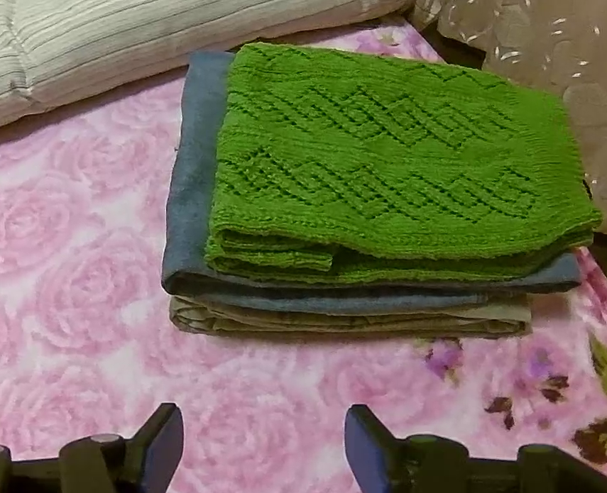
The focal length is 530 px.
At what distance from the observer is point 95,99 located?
600 mm

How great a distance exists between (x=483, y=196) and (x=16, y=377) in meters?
0.42

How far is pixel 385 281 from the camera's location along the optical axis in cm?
36.8

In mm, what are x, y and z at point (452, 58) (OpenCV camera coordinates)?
(439, -552, 1440)

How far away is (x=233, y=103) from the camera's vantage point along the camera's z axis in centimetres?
38.8

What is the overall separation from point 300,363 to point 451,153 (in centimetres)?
20.5

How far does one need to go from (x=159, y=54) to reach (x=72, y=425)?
419 mm

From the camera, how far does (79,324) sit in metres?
0.44

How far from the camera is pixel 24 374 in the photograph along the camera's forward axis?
0.41 metres

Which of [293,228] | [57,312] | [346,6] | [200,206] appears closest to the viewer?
[293,228]

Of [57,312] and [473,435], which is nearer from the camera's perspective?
[473,435]

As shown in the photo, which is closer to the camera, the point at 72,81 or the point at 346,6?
the point at 72,81

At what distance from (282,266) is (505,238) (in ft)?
0.51

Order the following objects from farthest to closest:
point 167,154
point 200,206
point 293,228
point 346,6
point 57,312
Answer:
1. point 346,6
2. point 167,154
3. point 57,312
4. point 200,206
5. point 293,228

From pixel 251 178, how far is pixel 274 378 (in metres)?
0.17

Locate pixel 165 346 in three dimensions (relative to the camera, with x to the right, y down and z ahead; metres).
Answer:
(-0.117, 0.084, 0.434)

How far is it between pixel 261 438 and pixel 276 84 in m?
0.28

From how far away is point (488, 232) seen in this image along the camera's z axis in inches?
13.90

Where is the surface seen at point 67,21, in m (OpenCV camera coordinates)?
(-0.269, -0.269, 0.535)

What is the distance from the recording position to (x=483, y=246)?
349 millimetres

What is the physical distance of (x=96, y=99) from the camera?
1.969 ft

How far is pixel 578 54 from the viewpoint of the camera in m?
0.99

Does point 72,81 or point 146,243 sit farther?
point 72,81
